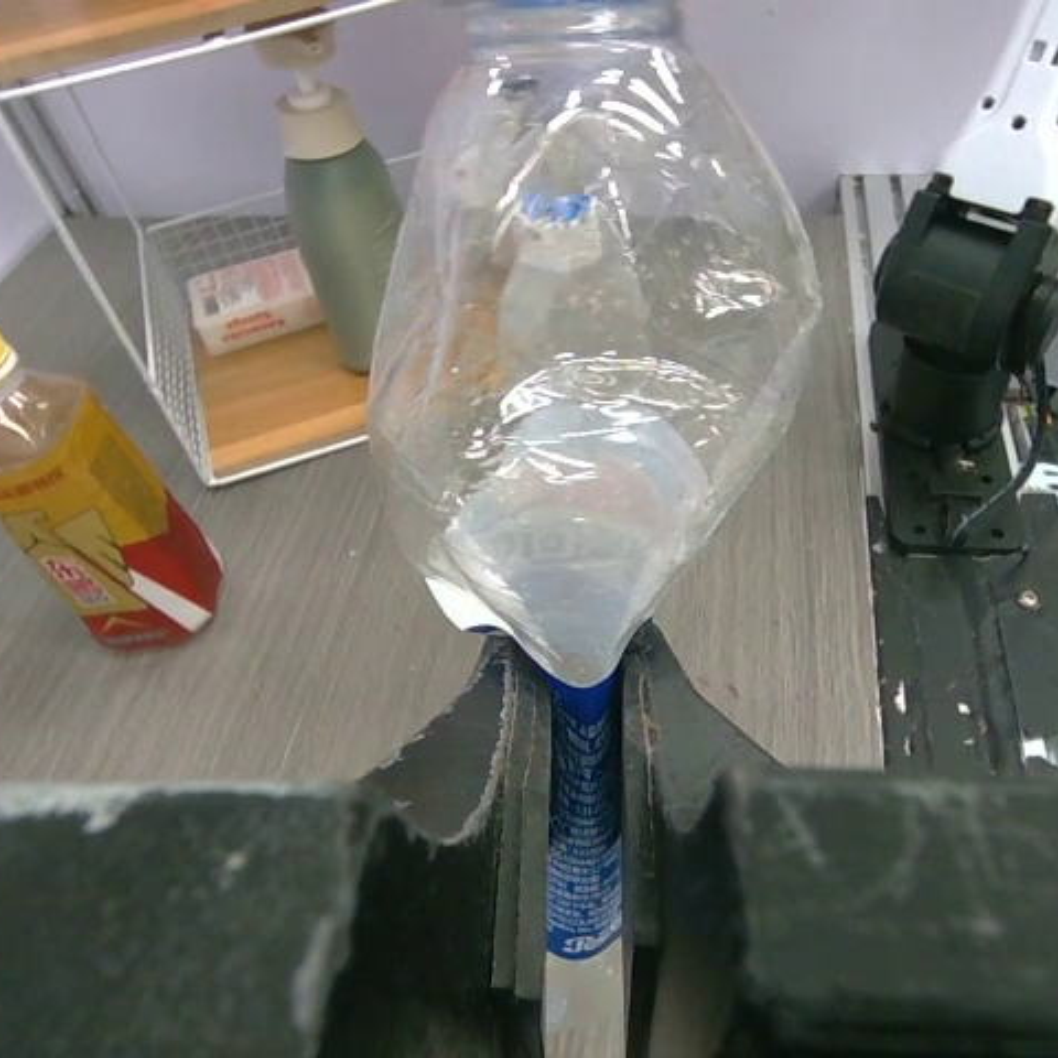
Is the breadth of the white cap located at [320, 122] smaller than 0.02 m? Format: JSON
Answer: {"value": false}
